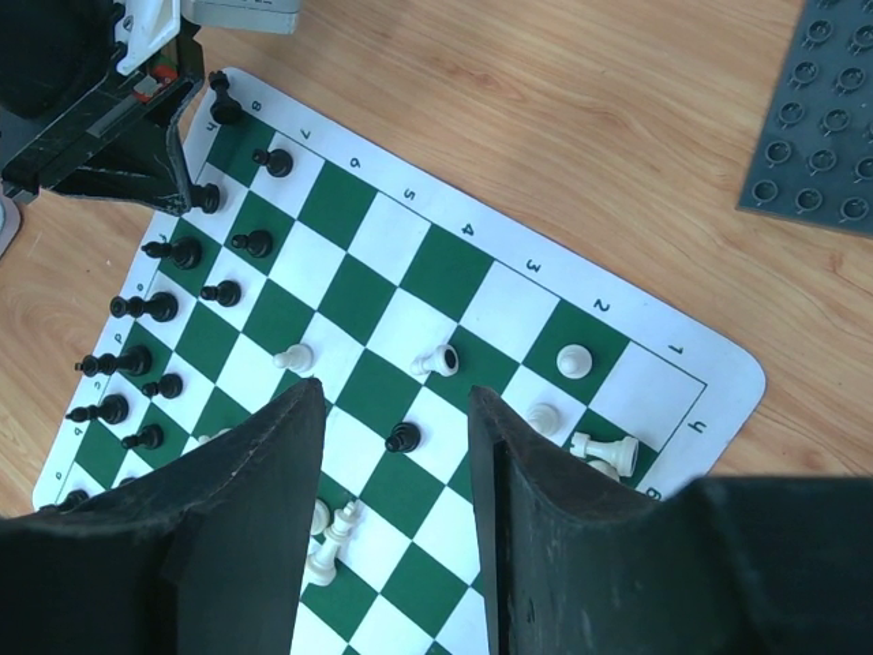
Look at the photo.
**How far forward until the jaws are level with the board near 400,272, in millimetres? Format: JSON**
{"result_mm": 135}

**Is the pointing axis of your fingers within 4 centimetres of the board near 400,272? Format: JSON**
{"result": false}

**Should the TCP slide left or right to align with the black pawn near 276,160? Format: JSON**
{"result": "left"}

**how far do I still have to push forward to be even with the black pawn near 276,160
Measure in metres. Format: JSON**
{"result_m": 0.194}

